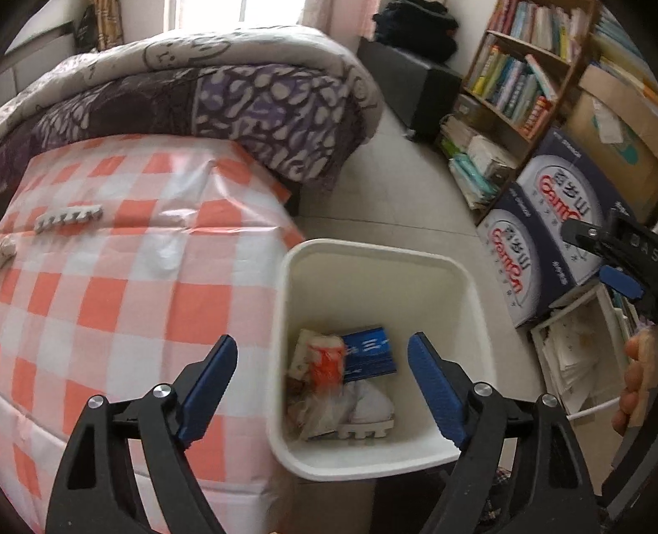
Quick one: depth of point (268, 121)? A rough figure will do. Approximately 38cm.
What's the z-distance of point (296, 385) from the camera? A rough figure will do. Approximately 38cm.
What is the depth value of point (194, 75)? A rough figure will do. Approximately 33cm.
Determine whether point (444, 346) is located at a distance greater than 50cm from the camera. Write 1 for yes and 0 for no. 0
